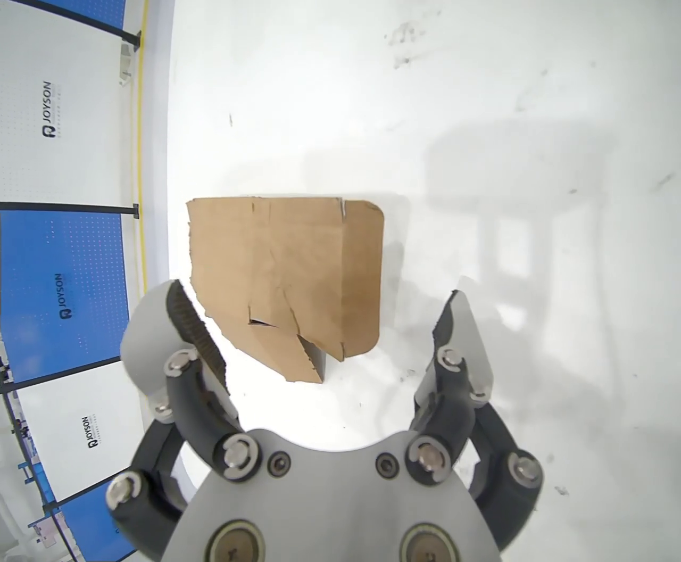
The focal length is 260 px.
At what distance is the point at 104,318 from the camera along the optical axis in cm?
216.9

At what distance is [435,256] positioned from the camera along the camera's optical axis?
0.140 metres

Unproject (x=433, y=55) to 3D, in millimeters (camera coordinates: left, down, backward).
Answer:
(-54, -120, -125)

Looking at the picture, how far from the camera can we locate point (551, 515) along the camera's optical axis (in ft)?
0.380

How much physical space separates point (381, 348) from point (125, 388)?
3.218 m

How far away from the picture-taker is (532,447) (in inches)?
4.75

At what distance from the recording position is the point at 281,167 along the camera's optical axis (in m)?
0.201

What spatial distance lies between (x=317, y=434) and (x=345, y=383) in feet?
0.208

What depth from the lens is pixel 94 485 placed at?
2.346 m

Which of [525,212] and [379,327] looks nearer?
[525,212]

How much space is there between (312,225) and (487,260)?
3.58 inches

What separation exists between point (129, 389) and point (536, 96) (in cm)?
335.3

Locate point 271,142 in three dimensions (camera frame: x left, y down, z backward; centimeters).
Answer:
(4.7, -11.6, -20.3)

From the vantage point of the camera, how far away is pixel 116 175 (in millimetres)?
2007

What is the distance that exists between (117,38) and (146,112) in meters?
0.641

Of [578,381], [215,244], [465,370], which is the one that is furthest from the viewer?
[215,244]

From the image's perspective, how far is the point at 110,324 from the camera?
7.280 ft

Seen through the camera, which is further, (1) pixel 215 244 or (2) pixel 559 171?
(1) pixel 215 244

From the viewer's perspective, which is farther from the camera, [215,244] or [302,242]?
[215,244]

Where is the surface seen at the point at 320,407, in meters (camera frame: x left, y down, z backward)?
(0.008, 0.100, -0.209)

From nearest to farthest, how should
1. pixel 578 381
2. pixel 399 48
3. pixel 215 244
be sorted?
pixel 578 381
pixel 399 48
pixel 215 244

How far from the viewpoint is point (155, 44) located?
1673 millimetres

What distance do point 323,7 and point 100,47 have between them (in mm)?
2817
